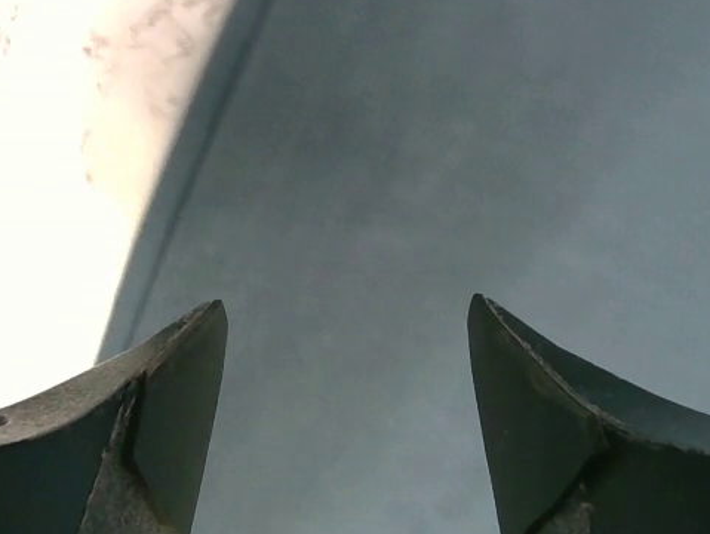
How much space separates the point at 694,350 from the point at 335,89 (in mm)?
201

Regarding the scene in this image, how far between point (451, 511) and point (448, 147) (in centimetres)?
17.3

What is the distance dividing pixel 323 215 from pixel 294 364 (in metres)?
0.06

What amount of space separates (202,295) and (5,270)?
0.182 feet

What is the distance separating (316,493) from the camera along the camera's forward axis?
23.9 cm

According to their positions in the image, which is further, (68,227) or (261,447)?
(261,447)

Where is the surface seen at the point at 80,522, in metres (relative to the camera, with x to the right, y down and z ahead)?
(-0.034, 0.032, 0.073)

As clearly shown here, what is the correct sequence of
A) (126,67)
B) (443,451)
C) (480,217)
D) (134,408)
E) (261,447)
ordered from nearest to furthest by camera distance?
(134,408) → (126,67) → (480,217) → (261,447) → (443,451)

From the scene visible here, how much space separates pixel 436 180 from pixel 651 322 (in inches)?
4.85

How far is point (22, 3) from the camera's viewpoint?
132 mm

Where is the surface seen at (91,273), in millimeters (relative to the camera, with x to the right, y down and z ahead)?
(-77, 2, 169)

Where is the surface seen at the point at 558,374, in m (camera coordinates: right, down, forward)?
(0.033, 0.018, 0.096)

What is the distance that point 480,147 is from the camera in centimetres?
18.1

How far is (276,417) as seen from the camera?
21.4 centimetres

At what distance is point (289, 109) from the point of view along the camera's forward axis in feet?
0.53

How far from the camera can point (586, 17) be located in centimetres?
16.9

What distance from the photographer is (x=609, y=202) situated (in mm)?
205

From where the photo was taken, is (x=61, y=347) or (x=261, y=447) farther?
(x=261, y=447)

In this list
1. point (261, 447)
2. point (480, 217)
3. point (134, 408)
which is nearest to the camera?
point (134, 408)

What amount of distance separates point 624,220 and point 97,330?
0.604ft

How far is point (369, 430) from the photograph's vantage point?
0.753 ft

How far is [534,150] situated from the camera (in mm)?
187

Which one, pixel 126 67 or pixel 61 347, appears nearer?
pixel 126 67
